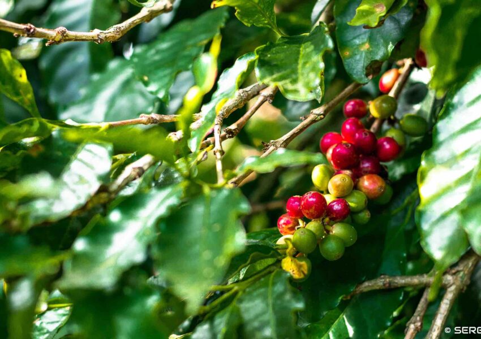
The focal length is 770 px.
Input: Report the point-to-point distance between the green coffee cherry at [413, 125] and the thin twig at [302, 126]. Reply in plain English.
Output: Measured point to point, the green coffee cherry at [413, 125] and the thin twig at [302, 126] are 8.1 cm apart.
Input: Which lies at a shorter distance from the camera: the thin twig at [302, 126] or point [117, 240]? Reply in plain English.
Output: Of the thin twig at [302, 126] and point [117, 240], the shallower in depth is point [117, 240].
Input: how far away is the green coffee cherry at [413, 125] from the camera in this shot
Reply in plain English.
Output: The green coffee cherry at [413, 125] is at a depth of 43.2 cm.
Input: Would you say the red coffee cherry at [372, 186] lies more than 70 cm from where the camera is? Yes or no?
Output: no
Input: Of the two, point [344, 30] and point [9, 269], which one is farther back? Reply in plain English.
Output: Of point [344, 30] and point [9, 269], the one with the larger depth is point [344, 30].
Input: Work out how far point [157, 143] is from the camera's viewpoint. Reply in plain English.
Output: In camera coordinates, point [157, 143] has a depth of 30.3 cm.
